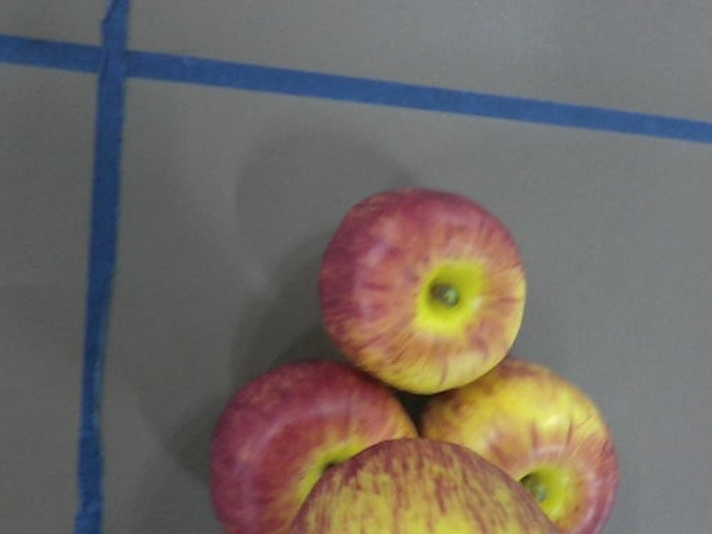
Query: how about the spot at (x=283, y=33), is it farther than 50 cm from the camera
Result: No
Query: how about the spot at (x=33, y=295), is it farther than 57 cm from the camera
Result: No
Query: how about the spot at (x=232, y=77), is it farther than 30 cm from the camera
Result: No
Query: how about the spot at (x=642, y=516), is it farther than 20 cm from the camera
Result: Yes
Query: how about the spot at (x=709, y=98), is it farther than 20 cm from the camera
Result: Yes
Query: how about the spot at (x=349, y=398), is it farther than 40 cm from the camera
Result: No
